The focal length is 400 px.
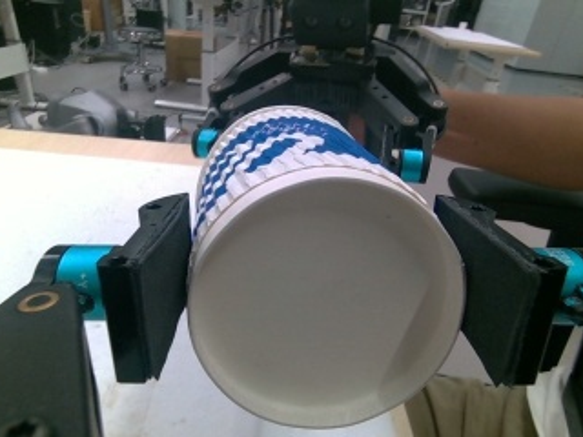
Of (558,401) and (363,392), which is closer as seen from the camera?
(363,392)

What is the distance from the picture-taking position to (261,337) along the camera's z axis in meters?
0.085

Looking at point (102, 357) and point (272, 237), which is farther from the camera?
point (102, 357)

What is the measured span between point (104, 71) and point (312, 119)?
3836mm

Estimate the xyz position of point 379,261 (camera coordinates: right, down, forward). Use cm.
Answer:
(1.8, 0.9, 8.2)

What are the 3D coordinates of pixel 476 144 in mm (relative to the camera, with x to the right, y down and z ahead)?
(160, -64, 348)

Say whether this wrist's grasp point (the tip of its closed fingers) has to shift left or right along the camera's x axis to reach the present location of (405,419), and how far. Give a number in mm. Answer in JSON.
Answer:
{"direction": "right", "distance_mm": 62}

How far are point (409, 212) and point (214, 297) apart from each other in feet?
0.140

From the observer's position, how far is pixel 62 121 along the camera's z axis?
1.752 m

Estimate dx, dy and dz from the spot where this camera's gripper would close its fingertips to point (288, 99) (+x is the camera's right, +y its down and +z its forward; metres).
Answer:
(-0.007, -0.069, 0.109)

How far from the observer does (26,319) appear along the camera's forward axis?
59 millimetres

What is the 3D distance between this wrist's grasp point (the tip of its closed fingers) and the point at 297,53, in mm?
152

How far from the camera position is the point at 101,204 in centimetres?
39.4

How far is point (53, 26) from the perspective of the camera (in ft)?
11.618

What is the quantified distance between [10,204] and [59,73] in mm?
3449

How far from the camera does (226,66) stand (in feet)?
9.511

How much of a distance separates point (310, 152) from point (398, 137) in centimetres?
12.2

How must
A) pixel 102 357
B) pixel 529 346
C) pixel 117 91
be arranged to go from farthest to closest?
pixel 117 91
pixel 102 357
pixel 529 346

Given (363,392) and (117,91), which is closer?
(363,392)

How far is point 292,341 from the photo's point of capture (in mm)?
86

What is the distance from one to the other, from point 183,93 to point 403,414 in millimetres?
3099

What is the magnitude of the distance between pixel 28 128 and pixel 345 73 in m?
2.145

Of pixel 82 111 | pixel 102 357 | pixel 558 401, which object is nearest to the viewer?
pixel 102 357

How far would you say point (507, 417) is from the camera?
13.43 inches

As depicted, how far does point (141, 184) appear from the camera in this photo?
1.442 feet

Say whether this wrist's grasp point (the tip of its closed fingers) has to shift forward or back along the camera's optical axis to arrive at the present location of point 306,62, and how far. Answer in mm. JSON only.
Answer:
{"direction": "forward", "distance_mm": 109}

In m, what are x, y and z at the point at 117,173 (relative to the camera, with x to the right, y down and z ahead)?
(-0.205, -0.052, 0.456)
